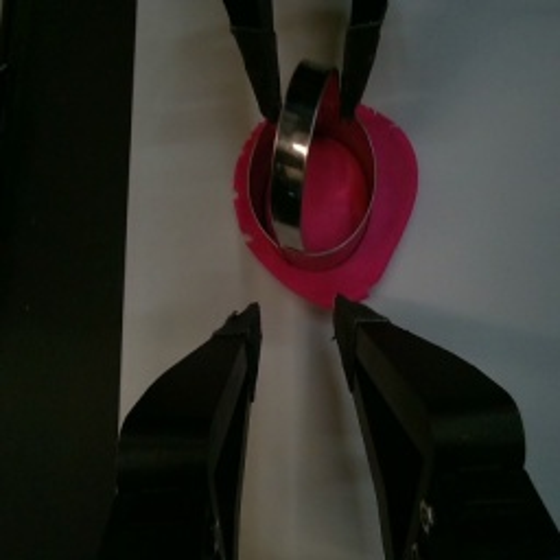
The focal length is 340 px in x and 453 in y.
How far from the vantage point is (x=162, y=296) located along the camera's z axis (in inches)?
7.56

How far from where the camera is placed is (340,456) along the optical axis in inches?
6.48

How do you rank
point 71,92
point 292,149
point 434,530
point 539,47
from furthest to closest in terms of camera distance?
1. point 71,92
2. point 539,47
3. point 292,149
4. point 434,530

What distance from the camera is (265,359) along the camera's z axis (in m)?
0.177

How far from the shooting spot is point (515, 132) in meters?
0.170

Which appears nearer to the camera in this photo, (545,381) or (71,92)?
(545,381)

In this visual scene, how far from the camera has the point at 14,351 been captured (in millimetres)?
205

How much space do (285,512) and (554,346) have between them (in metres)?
0.138

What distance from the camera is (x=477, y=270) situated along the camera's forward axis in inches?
6.48

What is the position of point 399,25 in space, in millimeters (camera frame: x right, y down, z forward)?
(67, -107, 189)

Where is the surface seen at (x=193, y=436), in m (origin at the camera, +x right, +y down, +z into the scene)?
(-0.018, 0.024, 0.071)

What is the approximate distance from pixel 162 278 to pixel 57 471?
10.0 centimetres

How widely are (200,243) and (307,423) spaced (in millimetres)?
93

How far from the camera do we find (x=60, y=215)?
21.2cm

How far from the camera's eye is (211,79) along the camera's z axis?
0.674 feet

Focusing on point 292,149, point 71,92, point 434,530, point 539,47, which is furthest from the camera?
point 71,92

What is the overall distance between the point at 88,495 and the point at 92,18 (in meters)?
0.225

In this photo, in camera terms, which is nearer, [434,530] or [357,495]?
[434,530]

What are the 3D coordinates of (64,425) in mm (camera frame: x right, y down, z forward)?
(-121, 62, 193)

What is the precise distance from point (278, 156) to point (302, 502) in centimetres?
12.1

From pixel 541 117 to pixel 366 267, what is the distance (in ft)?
0.347

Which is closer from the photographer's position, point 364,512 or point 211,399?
point 211,399

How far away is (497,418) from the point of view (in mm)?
71
